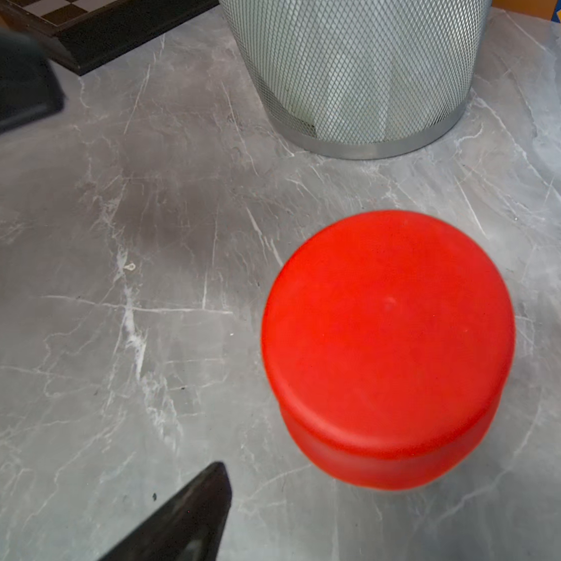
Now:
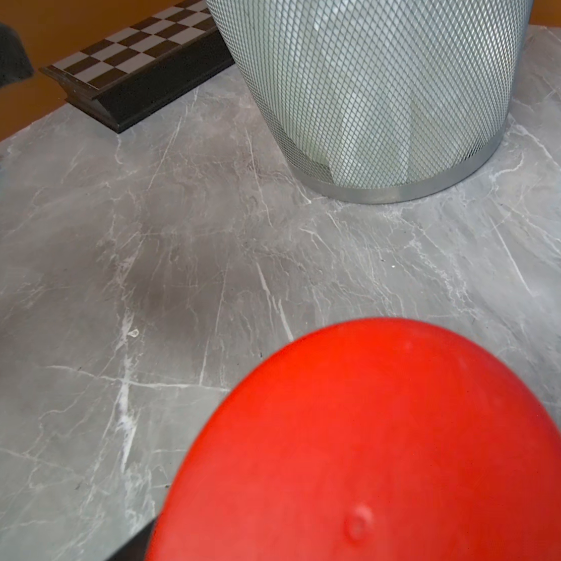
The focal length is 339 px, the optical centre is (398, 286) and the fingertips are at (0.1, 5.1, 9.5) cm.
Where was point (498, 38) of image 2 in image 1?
[466, 17]
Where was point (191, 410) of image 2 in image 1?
[198, 329]
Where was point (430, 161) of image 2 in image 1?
[405, 122]
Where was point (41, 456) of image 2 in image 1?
[53, 371]
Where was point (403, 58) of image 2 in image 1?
[389, 27]
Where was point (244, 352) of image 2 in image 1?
[242, 282]
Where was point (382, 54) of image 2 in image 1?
[371, 22]
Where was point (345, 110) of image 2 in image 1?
[334, 69]
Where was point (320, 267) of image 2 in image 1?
[307, 212]
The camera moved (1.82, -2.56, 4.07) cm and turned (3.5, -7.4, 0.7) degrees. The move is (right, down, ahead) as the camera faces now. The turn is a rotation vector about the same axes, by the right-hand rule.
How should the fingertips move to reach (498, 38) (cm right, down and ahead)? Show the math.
In image 1: (466, 17)
Lens distortion: small
Without the rotation = (466, 17) rotated by (-3.5, 7.4, -0.7) degrees = (506, 40)
Parallax in x = 506 − 498 = 8 px, too small to triangulate
Depth ≈ 21.9 cm
Right of the camera ≈ 6.5 cm
Down from the camera ≈ -15.0 cm
Offset = (right, down, depth) − fingertips = (6.5, -15.0, 21.9) − (0.1, 5.1, 9.5) = (6.4, -20.1, 12.4) cm
If I closed now, would that point be between the fingertips? no
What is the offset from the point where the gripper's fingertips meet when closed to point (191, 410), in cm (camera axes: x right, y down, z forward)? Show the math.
In image 1: (198, 329)
Lens distortion: small
Without the rotation = (198, 329) rotated by (-3.5, 7.4, -0.7) degrees = (252, 349)
Parallax in x = 252 − 191 = 61 px
Pixels from centre = 252 − 398 = -146 px
Depth = (focal length × move right − pixels from centre × move ahead) ÷ parallax = (339 × 1.82 − (-146) × 4.07) ÷ 61 = (616.98 − (-594.22)) ÷ 61 = 1211.2 ÷ 61 = 19.9 cm
Right of the camera ≈ -12.2 cm
Down from the camera ≈ 6.7 cm
Offset = (right, down, depth) − fingertips = (-12.2, 6.7, 19.9) − (0.1, 5.1, 9.5) = (-12.3, 1.6, 10.4) cm
If I closed now, would that point be between the fingertips? no
